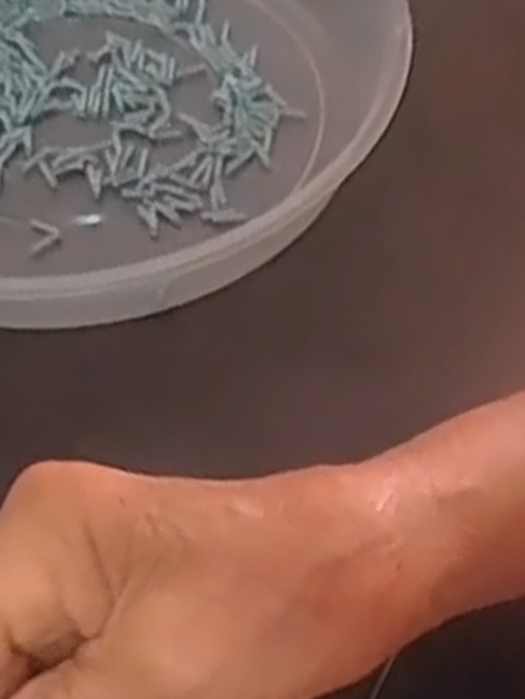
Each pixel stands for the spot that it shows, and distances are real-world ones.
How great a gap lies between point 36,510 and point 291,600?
2.08 inches

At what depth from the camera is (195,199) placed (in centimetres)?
40.5

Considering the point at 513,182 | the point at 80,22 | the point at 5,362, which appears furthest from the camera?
the point at 80,22

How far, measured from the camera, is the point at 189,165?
0.41 meters

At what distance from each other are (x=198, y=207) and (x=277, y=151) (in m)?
0.04

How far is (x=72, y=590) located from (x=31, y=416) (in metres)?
0.14

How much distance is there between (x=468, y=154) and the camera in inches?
15.97

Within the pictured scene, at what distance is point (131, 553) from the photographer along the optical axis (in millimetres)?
215

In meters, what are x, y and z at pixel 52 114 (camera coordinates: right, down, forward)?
(-0.078, -0.086, 0.432)

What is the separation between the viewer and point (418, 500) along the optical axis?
0.762ft

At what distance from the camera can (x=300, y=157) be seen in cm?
41.9

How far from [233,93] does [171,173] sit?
0.146 ft

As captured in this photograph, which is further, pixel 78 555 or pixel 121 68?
pixel 121 68

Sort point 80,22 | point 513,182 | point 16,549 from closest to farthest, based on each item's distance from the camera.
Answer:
1. point 16,549
2. point 513,182
3. point 80,22

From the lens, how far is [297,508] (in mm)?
225

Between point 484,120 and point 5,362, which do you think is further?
point 484,120

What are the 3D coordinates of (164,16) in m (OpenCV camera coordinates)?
(-0.039, -0.130, 0.466)

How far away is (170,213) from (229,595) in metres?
0.21

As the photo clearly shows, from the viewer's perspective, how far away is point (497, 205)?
39.8 centimetres

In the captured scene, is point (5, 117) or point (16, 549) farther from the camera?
point (5, 117)

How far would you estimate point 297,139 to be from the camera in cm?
42.4

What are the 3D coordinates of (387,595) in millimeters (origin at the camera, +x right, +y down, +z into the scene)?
(25, 49, 221)
